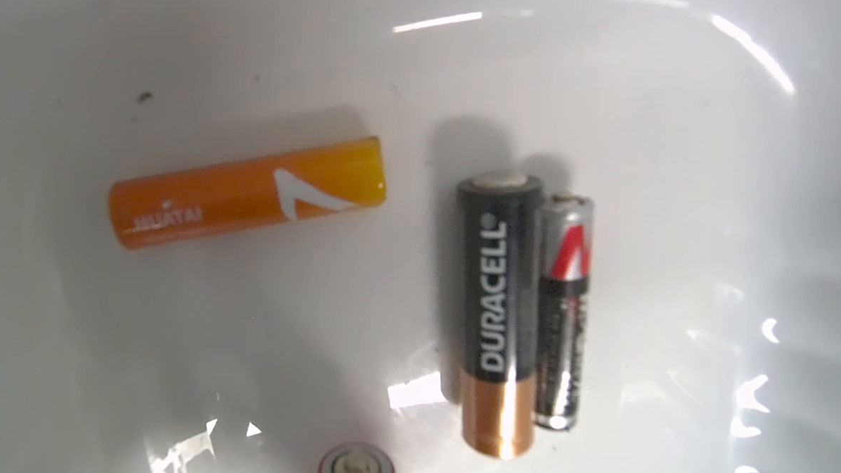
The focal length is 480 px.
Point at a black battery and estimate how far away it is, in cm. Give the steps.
Position in the image: (566, 212)
Edges: (561, 430), (566, 194)
Apparent span = √((566 - 561)² + (430 - 194)²) = 236 px
Physical span ≈ 4.1 cm
Distance from the camera = focal length × physical span / apparent span = 480 × 4.1 / 236 = 8.3 cm
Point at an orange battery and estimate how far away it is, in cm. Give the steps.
Position in the image: (311, 182)
Edges: (111, 218), (383, 170)
Apparent span = √((383 - 111)² + (218 - 170)²) = 276 px
Physical span ≈ 4.4 cm
Distance from the camera = focal length × physical span / apparent span = 480 × 4.4 / 276 = 7.7 cm
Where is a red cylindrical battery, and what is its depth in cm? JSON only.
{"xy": [353, 470], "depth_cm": 8.5}
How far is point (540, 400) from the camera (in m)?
0.09
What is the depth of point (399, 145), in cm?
7.9
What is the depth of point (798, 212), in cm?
8.5
